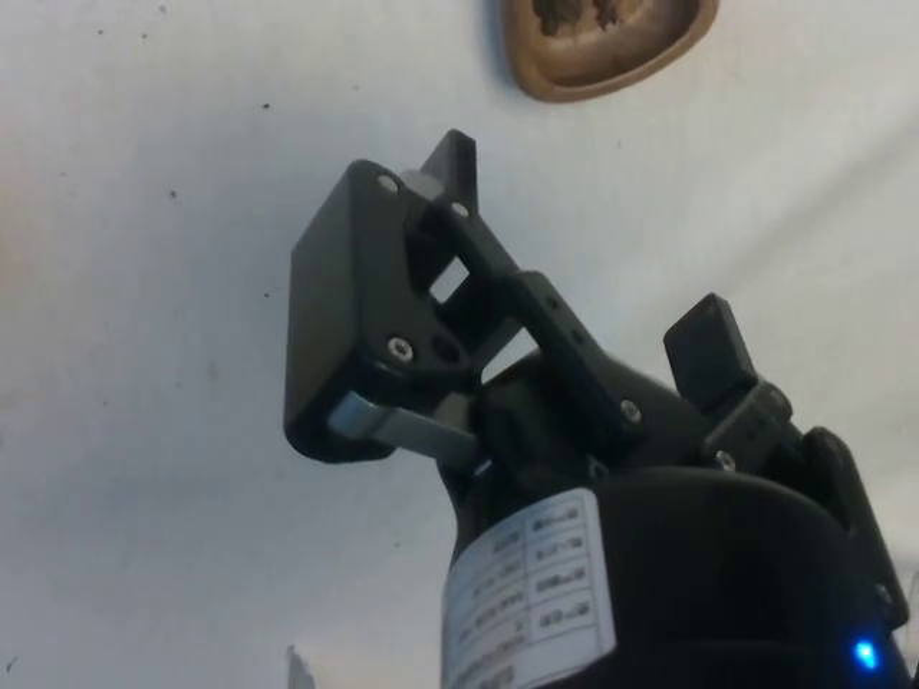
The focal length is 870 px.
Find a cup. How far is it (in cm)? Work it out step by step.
Pixel: (609, 42)
Opposite edges: (506, 51), (685, 51)
Size in the image = 685 - 506 = 179 px
True size ≈ 6.5 cm
Distance from the camera = focal length · true size / size in the image = 870 · 6.5 / 179 = 31.6 cm
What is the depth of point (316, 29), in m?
0.306
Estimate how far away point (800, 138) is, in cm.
36.7
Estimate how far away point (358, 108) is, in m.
0.326
